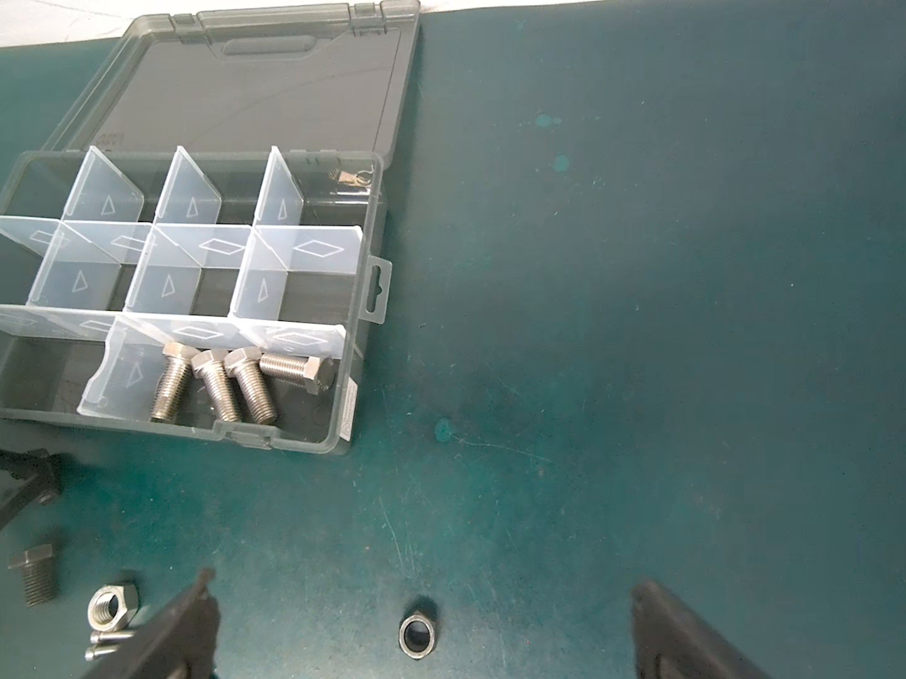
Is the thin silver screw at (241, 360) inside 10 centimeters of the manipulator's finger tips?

no

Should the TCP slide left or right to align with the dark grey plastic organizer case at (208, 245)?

From what I can see, left.

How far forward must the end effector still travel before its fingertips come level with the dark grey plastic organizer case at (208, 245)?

25.2 centimeters in the pointing direction.

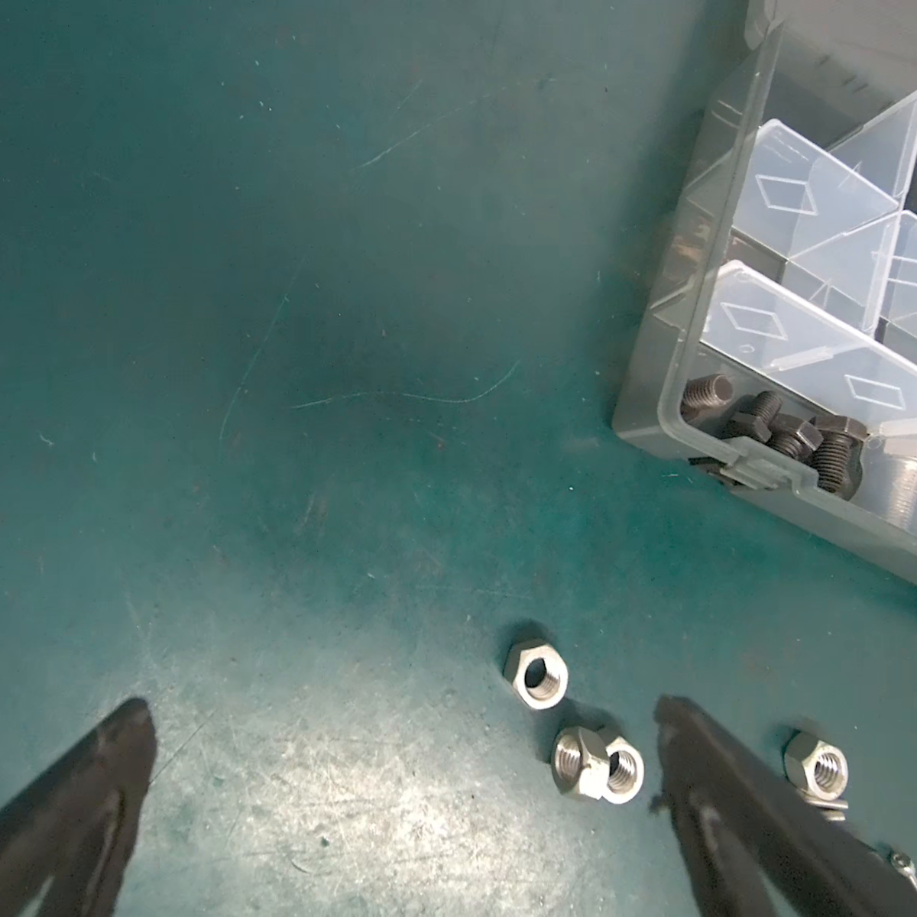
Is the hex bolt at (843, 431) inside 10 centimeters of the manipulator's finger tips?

no

